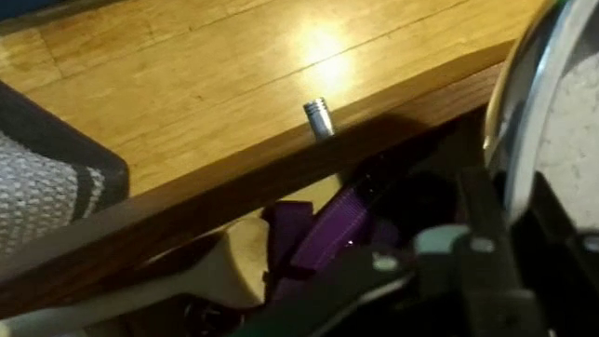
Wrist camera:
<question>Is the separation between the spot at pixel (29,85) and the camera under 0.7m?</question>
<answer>No.</answer>
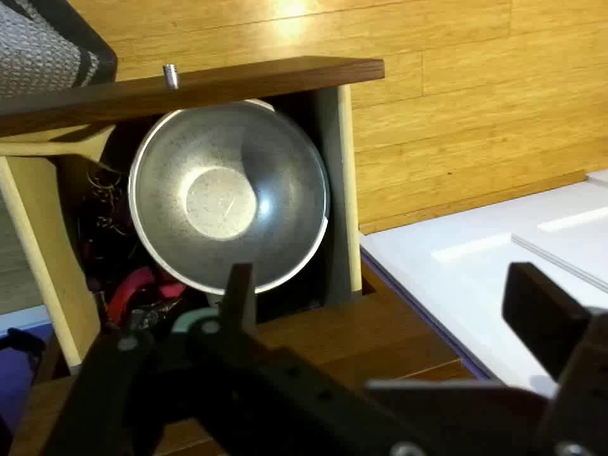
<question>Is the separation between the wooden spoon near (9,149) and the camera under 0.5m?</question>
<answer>Yes.</answer>
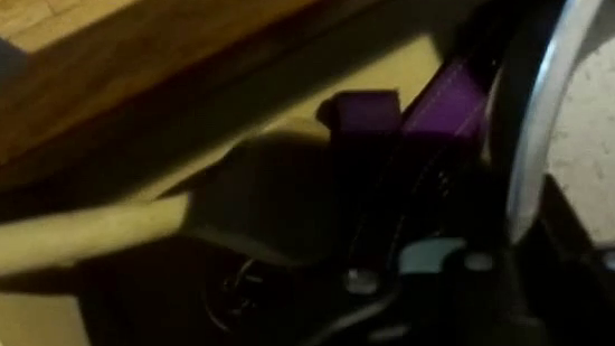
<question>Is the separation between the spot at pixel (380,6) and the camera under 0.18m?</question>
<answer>No.</answer>
